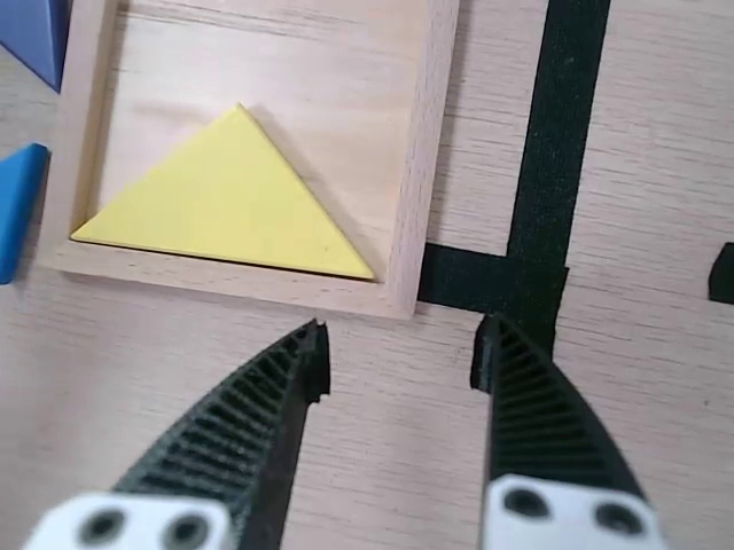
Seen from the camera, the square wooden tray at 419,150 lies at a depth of 16 cm.
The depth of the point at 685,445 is 16 cm.
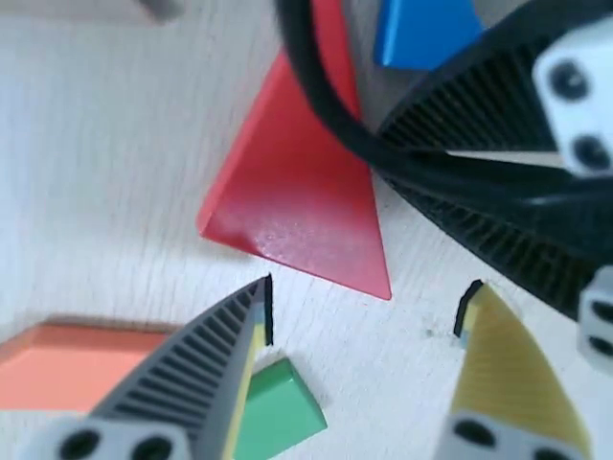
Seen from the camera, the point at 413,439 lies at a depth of 20 cm.
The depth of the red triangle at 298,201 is 12 cm.
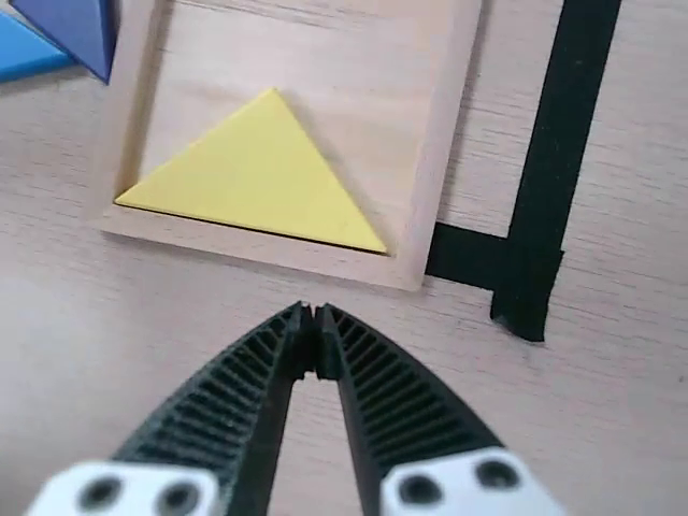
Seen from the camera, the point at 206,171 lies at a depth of 17 cm.
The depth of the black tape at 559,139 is 17 cm.
